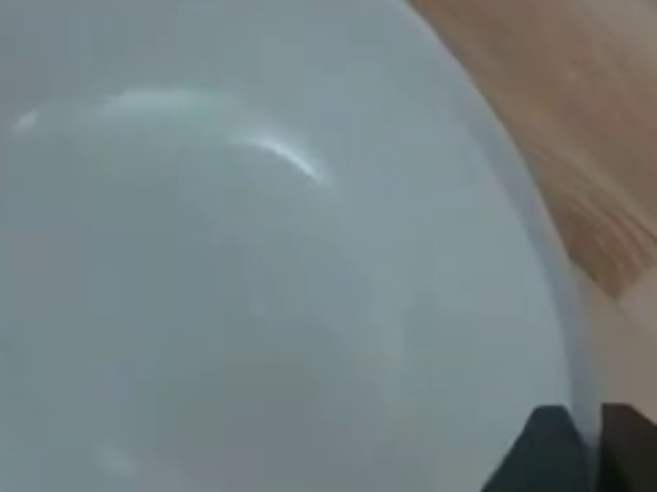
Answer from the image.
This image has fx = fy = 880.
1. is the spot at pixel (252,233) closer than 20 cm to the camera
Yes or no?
Yes
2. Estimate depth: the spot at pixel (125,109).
Approximately 15.2 cm
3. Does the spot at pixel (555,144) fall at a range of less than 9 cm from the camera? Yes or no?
No
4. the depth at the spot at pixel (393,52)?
Approximately 12.6 cm
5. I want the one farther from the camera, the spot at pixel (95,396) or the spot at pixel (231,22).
The spot at pixel (95,396)
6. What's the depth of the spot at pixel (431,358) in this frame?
Approximately 14.0 cm
